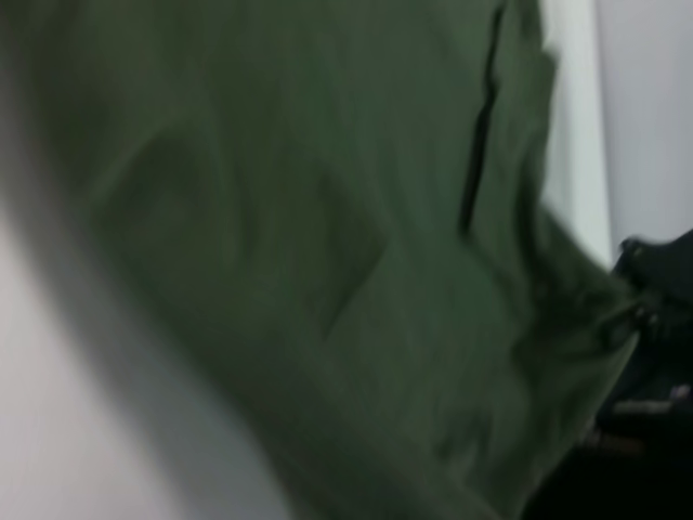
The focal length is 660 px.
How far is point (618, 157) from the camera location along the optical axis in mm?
853

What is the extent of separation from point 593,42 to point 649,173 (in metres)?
0.178

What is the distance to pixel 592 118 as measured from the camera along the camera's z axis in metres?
0.787

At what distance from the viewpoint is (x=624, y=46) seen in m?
0.825

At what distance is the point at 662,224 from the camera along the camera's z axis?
2.784 feet

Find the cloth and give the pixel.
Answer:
[272, 249]

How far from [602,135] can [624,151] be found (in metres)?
0.041

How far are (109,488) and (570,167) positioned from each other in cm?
56.3

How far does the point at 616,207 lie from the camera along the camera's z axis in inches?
34.15

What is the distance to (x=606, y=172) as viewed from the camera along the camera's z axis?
0.853 m

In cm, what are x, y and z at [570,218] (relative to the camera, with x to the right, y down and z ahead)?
(22.9, -4.6, 66.1)

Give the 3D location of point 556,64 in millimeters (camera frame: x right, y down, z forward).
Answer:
(204, -188, 626)

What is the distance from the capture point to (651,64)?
2.672 feet

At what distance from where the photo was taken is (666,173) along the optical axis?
832 mm

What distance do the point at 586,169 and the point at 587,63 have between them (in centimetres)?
12.8
